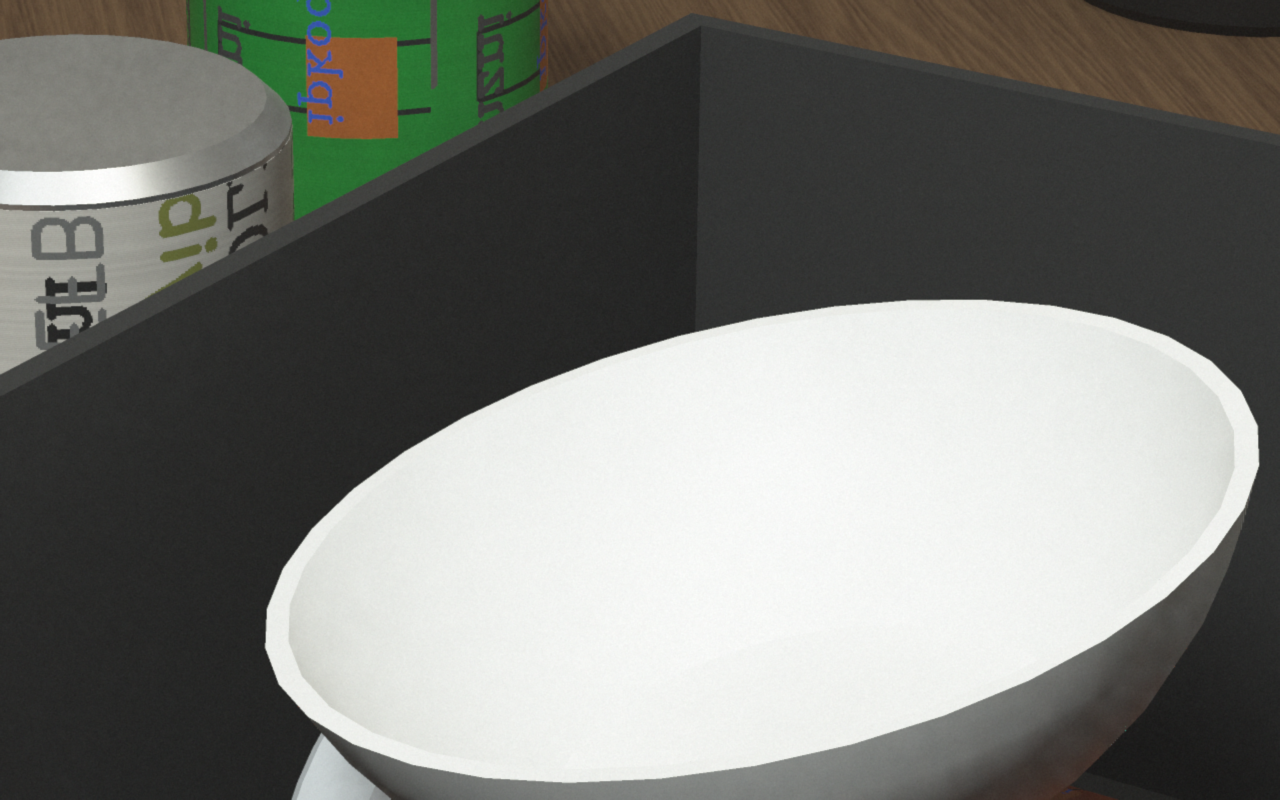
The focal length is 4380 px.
<question>Report the depth value at the bowl @ x=781, y=565. Report lengths in cm.</question>
<answer>61.0</answer>
<question>Check: the spot at x=1084, y=780 nearer than 40cm to camera? Answer yes or no.</question>
<answer>No</answer>
<question>please estimate depth for the spot at x=838, y=423
Report lengths in cm.</question>
<answer>61.4</answer>
<question>Guess how far the spot at x=941, y=766 is from the lens. Report lengths in cm.</question>
<answer>50.8</answer>
<question>Estimate the distance between the camera and the spot at x=553, y=593. Report lengths in cm.</question>
<answer>60.5</answer>
<question>Next, the distance between the bowl @ x=781, y=565 and the spot at x=941, y=766. Report lengths in cm.</question>
<answer>10.5</answer>
<question>what is distance of the spot at x=975, y=767 to the camera
Report lengths in cm.</question>
<answer>51.2</answer>
